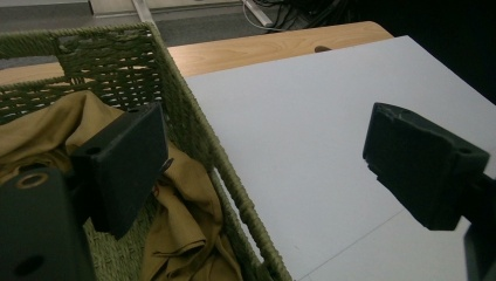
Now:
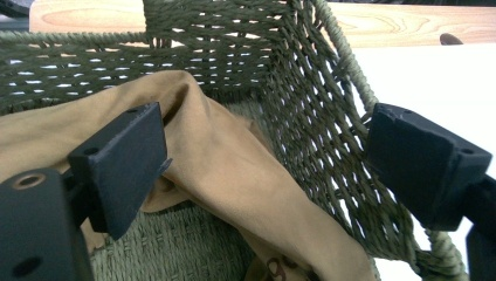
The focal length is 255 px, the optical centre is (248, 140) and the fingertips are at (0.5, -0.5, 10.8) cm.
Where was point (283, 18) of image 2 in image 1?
[153, 53]
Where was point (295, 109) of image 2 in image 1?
[182, 115]
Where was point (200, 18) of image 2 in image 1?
[97, 61]
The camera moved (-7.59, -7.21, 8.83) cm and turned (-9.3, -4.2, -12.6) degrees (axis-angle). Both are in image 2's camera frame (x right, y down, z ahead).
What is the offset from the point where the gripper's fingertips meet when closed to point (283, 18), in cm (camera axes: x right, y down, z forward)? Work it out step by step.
Match in image 1: (153, 53)
Lens distortion: small
Corrected for the turn = (153, 53) rotated by (9.3, 4.2, 12.6) degrees = (194, -12)
Disparity in x = 194 - 283 = -89 px
Pixels from centre = 194 - 248 = -54 px
Depth = (focal length * move right - pixels from centre * move ahead) / disparity = (255 * (-7.59) - (-54) * 8.83) / (-89) = (-1935.45 - (-476.82)) / (-89) = -1458.63 / (-89) = 16.4 cm
Right of the camera = (x - centre x) * depth / focal length = (283 - 248) * 16.4 / 255 = 2.3 cm
Down from the camera = (y - centre y) * depth / focal length = (18 - 140) * 16.4 / 255 = -7.8 cm
Offset = (right, down, depth) - fingertips = (2.3, -7.8, 16.4) - (0.5, -0.5, 10.8) = (1.8, -7.3, 5.6) cm
Is that point where the fingertips would close? no
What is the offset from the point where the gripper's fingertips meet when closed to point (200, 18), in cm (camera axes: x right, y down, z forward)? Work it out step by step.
Match in image 1: (97, 61)
Lens distortion: small
Corrected for the turn = (97, 61) rotated by (9.3, 4.2, 12.6) degrees = (137, -14)
Disparity in x = 137 - 200 = -63 px
Pixels from centre = 137 - 248 = -111 px
Depth = (focal length * move right - pixels from centre * move ahead) / disparity = (255 * (-7.59) - (-111) * 8.83) / (-63) = (-1935.45 - (-980.13)) / (-63) = -955.32 / (-63) = 15.2 cm
Right of the camera = (x - centre x) * depth / focal length = (200 - 248) * 15.2 / 255 = -2.9 cm
Down from the camera = (y - centre y) * depth / focal length = (18 - 140) * 15.2 / 255 = -7.3 cm
Offset = (right, down, depth) - fingertips = (-2.9, -7.3, 15.2) - (0.5, -0.5, 10.8) = (-3.4, -6.8, 4.4) cm
Is that point where the fingertips would close? no
